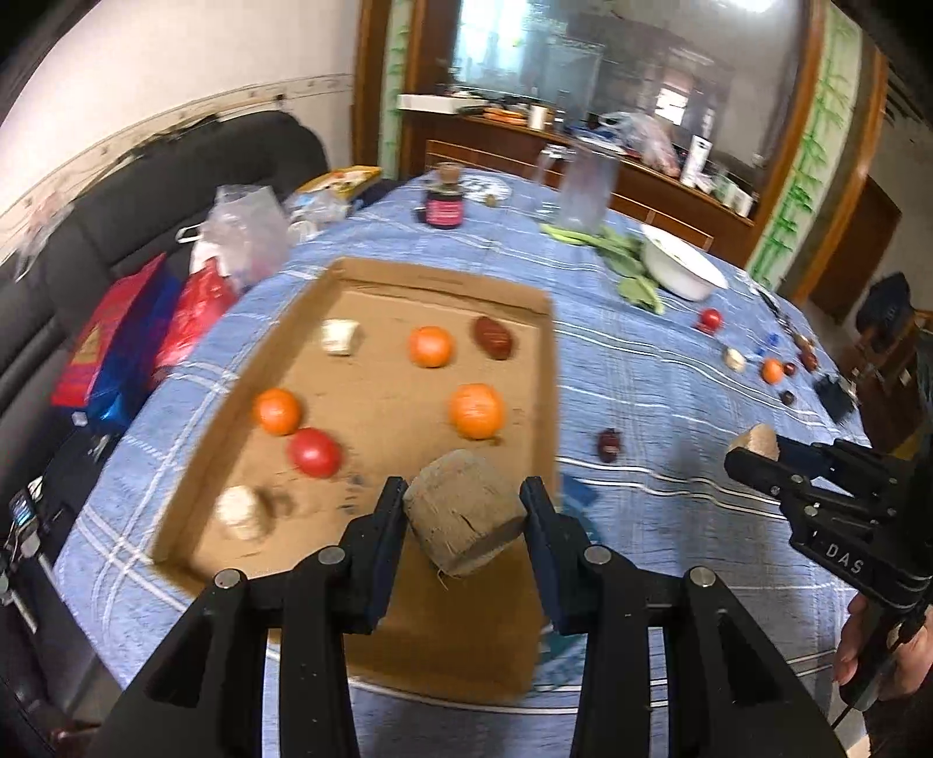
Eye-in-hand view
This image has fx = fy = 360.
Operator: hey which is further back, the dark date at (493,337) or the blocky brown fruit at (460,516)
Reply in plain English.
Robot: Between the blocky brown fruit at (460,516) and the dark date at (493,337), the one that lies farther from the camera is the dark date.
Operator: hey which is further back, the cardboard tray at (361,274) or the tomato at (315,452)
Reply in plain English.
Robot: Between the tomato at (315,452) and the cardboard tray at (361,274), the one that lies farther from the camera is the cardboard tray.
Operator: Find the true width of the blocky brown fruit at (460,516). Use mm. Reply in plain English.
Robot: The width of the blocky brown fruit at (460,516) is 32 millimeters.
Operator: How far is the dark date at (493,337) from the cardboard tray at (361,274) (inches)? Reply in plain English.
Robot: The direct distance between the dark date at (493,337) and the cardboard tray at (361,274) works out to 5.6 inches.
